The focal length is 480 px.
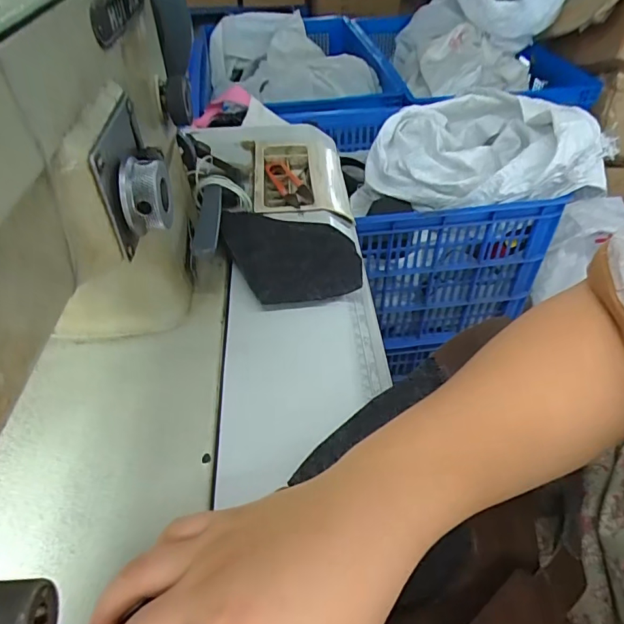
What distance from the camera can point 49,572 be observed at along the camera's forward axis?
250 mm

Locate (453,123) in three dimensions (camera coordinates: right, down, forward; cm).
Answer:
(25.3, -33.5, 86.0)

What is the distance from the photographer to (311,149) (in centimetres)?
55.0

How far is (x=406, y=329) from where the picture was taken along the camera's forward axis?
0.902 meters

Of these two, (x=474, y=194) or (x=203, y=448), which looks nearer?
(x=203, y=448)

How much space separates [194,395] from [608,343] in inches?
10.10

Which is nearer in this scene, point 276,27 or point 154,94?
point 154,94

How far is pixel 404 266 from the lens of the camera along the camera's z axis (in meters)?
0.787

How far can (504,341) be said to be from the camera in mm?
291

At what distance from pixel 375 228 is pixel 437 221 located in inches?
3.72

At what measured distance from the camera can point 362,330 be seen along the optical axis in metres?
0.382

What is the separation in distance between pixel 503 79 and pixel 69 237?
5.016ft

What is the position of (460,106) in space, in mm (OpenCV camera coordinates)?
(261, -360, 847)

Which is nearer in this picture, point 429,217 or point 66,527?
point 66,527

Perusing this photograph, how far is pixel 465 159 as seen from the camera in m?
0.754

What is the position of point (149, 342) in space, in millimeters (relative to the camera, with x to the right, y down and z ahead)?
(-122, 23, 364)

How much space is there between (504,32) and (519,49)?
7.2 centimetres

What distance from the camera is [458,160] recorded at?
75.3cm

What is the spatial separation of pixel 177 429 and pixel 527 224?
2.153 feet

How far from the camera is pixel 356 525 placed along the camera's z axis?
0.195 metres

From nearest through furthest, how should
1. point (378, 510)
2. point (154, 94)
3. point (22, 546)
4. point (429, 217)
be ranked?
point (378, 510)
point (22, 546)
point (154, 94)
point (429, 217)

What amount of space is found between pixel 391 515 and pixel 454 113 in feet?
2.678

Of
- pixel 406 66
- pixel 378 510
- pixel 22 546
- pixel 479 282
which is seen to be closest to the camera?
pixel 378 510
